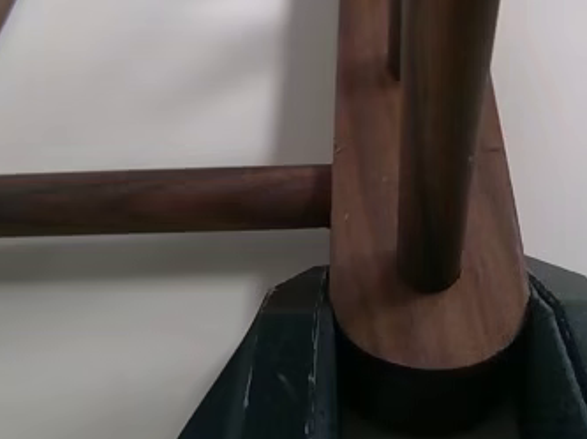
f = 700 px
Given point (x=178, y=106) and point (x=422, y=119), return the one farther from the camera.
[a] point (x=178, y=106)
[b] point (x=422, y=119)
a

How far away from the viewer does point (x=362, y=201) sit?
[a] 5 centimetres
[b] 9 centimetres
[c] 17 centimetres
b

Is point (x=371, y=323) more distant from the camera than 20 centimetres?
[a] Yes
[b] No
b

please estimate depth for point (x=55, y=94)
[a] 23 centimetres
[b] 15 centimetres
b

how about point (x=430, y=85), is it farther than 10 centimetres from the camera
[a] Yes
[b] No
b

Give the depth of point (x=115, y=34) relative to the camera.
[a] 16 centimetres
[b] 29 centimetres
a

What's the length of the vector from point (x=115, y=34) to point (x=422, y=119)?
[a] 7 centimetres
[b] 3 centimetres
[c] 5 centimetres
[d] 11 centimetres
d

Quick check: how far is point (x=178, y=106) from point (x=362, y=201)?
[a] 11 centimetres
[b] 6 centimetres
b

